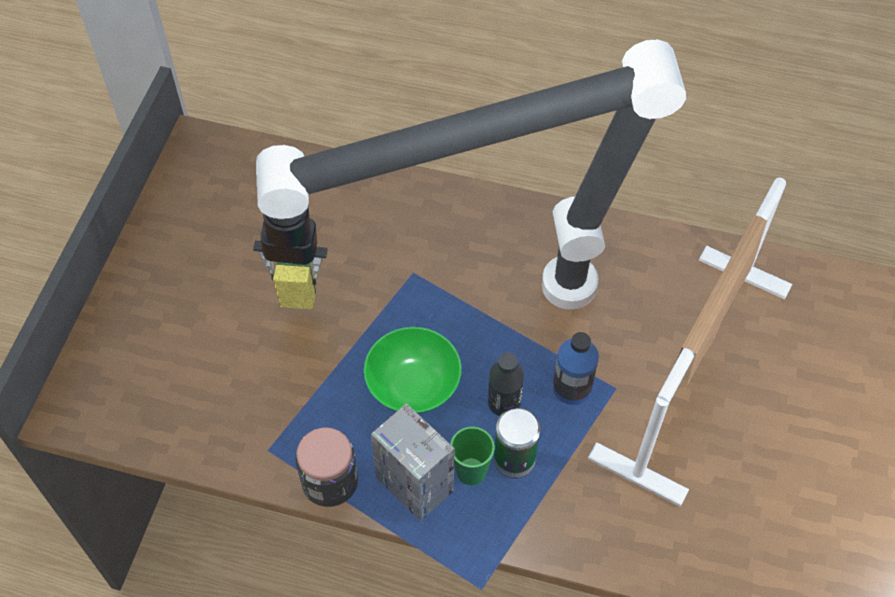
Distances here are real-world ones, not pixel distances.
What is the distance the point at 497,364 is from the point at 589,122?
1506 millimetres

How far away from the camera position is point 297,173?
1693 millimetres

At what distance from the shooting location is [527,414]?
180.1cm

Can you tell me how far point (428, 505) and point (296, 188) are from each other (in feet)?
1.702

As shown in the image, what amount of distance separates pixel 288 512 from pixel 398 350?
1.049 feet

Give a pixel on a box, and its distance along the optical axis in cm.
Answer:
(413, 462), 171.8 cm

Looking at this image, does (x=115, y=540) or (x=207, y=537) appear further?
(x=207, y=537)

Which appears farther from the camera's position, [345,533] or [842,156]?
[842,156]

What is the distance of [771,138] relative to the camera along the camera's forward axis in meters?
3.184

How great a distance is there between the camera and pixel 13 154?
124.03 inches

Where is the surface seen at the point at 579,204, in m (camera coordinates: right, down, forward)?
(0.203, -0.144, 1.842)

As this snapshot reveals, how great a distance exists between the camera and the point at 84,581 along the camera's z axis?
8.342 ft

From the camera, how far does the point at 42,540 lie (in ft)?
8.499

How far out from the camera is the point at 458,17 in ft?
11.209

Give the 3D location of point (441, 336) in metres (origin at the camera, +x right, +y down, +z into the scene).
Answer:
(-0.010, 0.062, 1.956)

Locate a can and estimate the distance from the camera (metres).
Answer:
(516, 442), 1.777 metres

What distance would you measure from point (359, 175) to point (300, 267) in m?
0.292

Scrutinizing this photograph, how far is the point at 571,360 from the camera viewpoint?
1849 mm

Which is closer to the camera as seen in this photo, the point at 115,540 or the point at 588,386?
the point at 588,386
